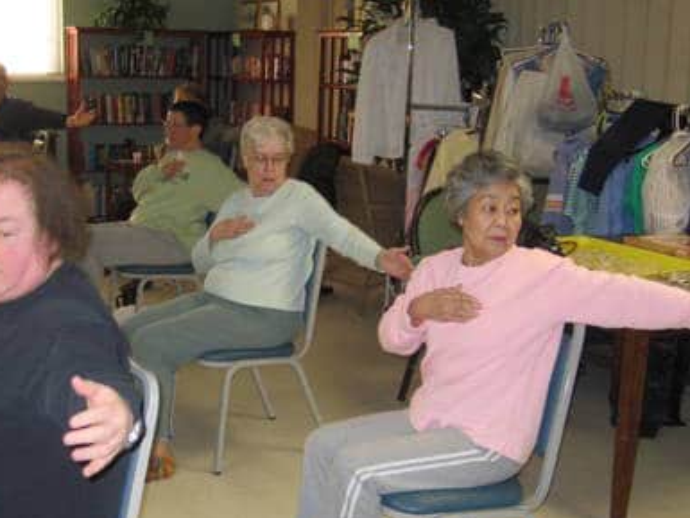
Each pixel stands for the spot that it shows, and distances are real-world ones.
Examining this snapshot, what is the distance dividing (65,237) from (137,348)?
167 cm

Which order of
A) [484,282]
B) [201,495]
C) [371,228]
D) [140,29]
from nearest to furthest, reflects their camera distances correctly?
[484,282]
[201,495]
[371,228]
[140,29]

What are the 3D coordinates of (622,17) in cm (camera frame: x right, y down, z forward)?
(140, -122, 562)

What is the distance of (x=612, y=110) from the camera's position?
4.98 m

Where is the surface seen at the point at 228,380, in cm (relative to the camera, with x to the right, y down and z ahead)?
(-39, 40, 355)

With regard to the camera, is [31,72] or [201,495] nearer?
[201,495]

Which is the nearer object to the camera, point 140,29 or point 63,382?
point 63,382

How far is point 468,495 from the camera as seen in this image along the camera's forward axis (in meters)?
2.31

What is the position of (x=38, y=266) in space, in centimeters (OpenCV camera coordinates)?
(-51, 1, 176)

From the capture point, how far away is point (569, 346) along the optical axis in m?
2.32

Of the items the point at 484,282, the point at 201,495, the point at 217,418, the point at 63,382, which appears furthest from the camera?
the point at 217,418

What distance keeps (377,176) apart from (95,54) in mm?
3561

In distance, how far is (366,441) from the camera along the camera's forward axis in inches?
93.3

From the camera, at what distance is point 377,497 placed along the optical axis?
7.40 feet

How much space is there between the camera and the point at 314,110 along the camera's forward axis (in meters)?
8.19

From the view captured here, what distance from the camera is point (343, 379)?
467 centimetres

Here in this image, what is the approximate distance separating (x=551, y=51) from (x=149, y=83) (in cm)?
461

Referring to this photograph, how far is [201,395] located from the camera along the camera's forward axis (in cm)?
438

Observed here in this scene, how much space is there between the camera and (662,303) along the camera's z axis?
2.28m

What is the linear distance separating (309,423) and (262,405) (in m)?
0.28

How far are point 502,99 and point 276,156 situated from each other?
201 cm

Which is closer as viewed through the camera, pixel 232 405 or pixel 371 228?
pixel 232 405

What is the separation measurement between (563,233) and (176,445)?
6.45 feet
